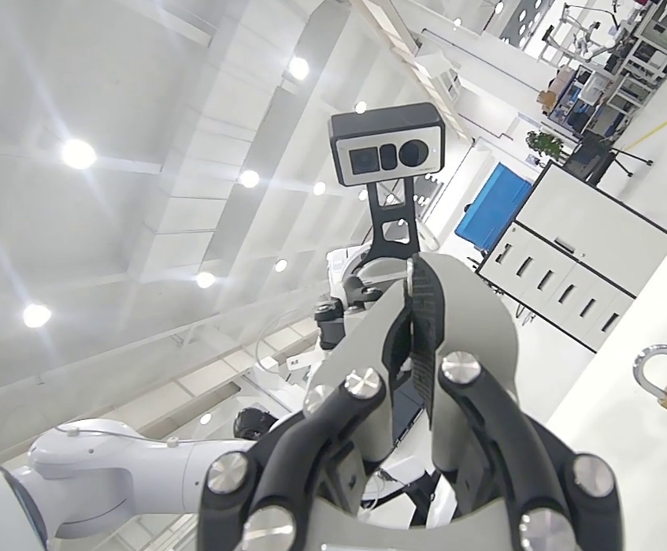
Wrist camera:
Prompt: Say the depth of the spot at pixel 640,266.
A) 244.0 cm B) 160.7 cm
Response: B)

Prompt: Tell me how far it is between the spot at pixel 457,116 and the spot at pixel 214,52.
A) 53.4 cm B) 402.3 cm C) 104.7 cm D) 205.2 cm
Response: B)

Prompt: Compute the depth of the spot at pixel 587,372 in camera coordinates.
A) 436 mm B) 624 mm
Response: A)

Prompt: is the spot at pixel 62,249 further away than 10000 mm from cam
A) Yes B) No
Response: B)

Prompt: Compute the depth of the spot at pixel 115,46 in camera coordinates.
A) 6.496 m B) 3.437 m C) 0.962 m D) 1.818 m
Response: B)

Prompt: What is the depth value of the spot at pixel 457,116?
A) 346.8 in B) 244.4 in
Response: B)

